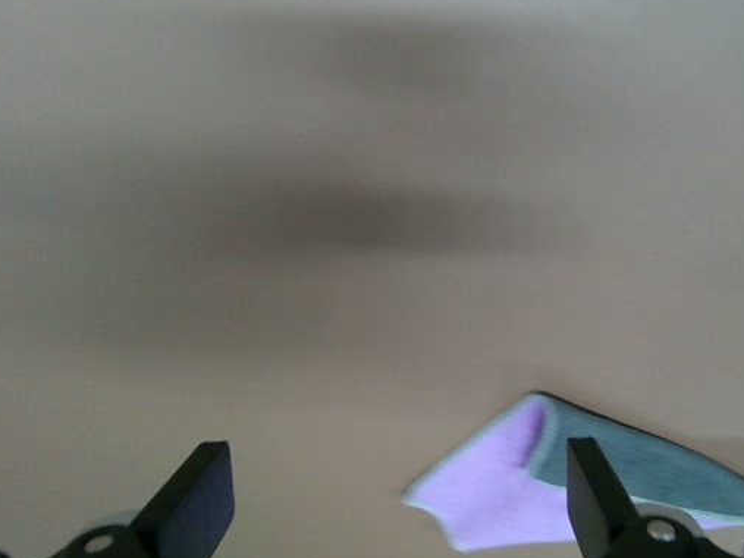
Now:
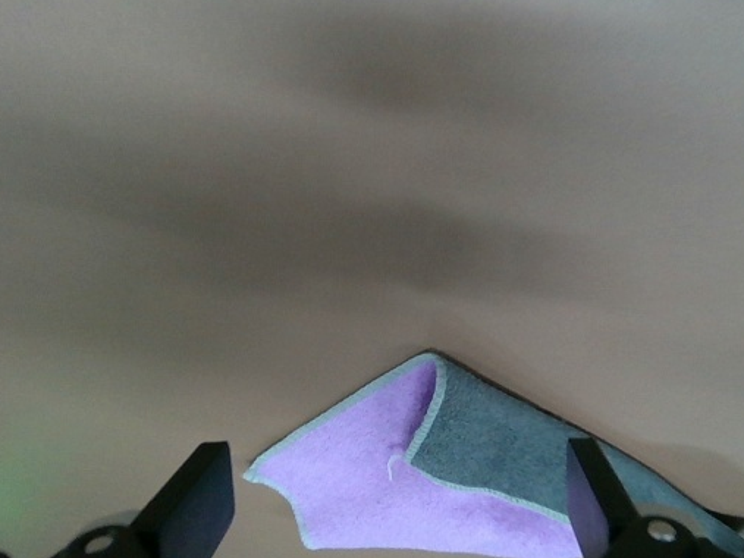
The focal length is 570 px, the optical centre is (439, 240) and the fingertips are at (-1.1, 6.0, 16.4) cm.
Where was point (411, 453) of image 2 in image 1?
[530, 468]
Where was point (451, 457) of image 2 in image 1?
[562, 468]
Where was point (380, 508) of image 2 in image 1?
[510, 513]
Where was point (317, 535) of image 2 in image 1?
[465, 540]
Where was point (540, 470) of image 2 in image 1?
[631, 470]
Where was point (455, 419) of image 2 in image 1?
[562, 439]
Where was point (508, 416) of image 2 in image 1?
[600, 432]
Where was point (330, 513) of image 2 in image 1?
[472, 522]
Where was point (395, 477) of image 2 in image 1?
[519, 488]
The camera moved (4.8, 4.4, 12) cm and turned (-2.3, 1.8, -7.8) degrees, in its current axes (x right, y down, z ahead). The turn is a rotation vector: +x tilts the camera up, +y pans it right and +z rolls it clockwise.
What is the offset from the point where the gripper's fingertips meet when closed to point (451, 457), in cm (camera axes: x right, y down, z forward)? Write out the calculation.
Same point in image 1: (562, 468)
Lens distortion: small
Corrected for the turn = (562, 468) rotated by (2.3, -1.8, 7.8) degrees = (512, 454)
Disparity in x = 512 - 451 = 61 px
Pixels from centre = 512 - 439 = 73 px
Depth = (focal length * move right - pixels from centre * move ahead) / disparity = (570 * 4.8 - 73 * 12) / 61 = (2736 - 876) / 61 = 1860 / 61 = 30.5 cm
Right of the camera = (x - centre x) * depth / focal length = (451 - 439) * 30.5 / 570 = 0.6 cm
Down from the camera = (y - centre y) * depth / focal length = (457 - 240) * 30.5 / 570 = 11.6 cm
Offset = (right, down, depth) - fingertips = (0.6, 11.6, 30.5) - (-1.1, 6.0, 16.4) = (1.7, 5.6, 14.1) cm
Between the fingers? no
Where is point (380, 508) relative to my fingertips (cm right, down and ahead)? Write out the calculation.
Same point in image 1: (510, 513)
Lens distortion: small
Corrected for the turn = (510, 513) rotated by (2.3, -1.8, 7.8) degrees = (455, 491)
Disparity in x = 455 - 380 = 75 px
Pixels from centre = 455 - 439 = 16 px
Depth = (focal length * move right - pixels from centre * move ahead) / disparity = (570 * 4.8 - 16 * 12) / 75 = (2736 - 192) / 75 = 2544 / 75 = 33.9 cm
Right of the camera ≈ -3.5 cm
Down from the camera ≈ 16.2 cm
Offset = (right, down, depth) - fingertips = (-3.5, 16.2, 33.9) - (-1.1, 6.0, 16.4) = (-2.4, 10.2, 17.5) cm
Between the fingers? no
